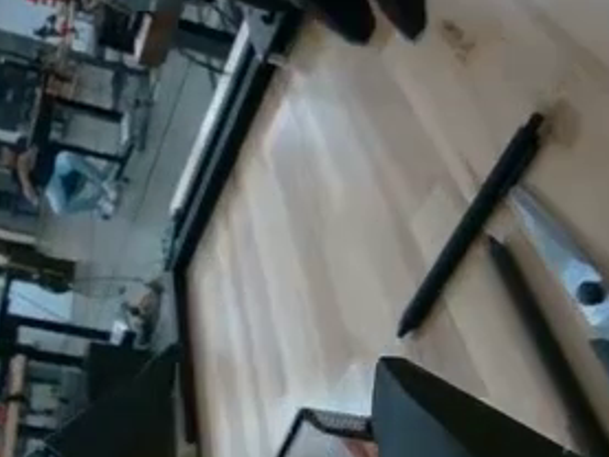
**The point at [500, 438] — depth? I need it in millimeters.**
Roughly 79 millimeters from the viewpoint.

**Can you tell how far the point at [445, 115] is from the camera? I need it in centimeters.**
About 44.6 centimeters from the camera.

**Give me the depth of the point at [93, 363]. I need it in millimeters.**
It's about 3953 millimeters away.

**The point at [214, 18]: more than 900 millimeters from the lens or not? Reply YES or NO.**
YES.

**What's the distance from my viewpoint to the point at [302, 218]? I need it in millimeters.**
Its depth is about 611 millimeters.

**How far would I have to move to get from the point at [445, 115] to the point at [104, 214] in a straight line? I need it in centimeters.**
Straight line: 456.0 centimeters.

